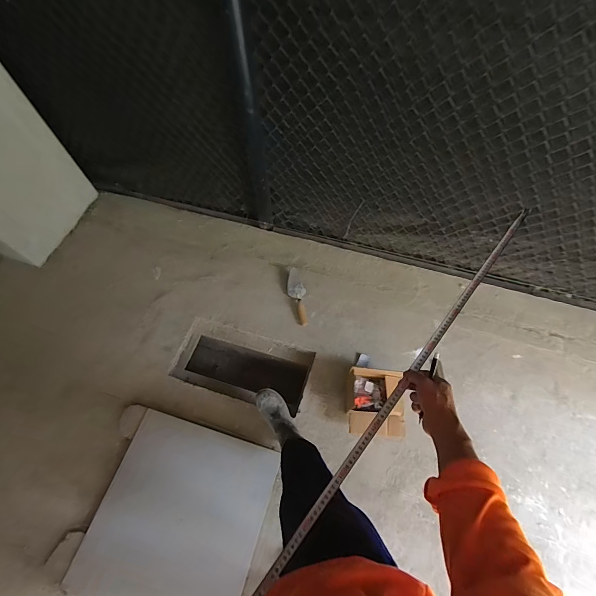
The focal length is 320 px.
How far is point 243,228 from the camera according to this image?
187.9 centimetres

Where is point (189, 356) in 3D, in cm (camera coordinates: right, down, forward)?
(-54.3, 29.2, 159.4)

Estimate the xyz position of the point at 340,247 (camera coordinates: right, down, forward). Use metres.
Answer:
(0.241, -0.290, 1.830)

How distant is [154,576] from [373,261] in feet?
5.320

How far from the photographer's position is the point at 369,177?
145.6 centimetres

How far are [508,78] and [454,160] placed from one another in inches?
35.19

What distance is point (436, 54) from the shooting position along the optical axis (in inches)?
17.79

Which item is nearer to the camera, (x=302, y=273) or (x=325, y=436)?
(x=325, y=436)

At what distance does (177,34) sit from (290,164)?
65.5cm

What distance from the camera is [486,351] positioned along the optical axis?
149.3cm

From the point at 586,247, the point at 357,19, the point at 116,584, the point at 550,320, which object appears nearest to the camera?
the point at 357,19

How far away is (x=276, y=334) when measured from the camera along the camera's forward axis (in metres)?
1.586

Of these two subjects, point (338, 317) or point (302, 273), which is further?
point (302, 273)

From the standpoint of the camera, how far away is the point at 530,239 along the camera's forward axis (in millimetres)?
1470

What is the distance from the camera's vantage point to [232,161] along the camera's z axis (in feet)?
5.419

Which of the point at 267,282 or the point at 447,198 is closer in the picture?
the point at 447,198

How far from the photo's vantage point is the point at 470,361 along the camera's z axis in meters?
1.461

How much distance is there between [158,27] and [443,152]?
1.209 meters

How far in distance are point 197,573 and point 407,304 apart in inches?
55.03

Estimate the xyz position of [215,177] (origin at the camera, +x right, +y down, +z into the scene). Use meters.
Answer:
(-0.467, -0.676, 1.798)

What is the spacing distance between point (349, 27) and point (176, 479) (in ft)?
5.680

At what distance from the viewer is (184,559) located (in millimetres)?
1157

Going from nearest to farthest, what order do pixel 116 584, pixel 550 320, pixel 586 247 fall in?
1. pixel 116 584
2. pixel 586 247
3. pixel 550 320
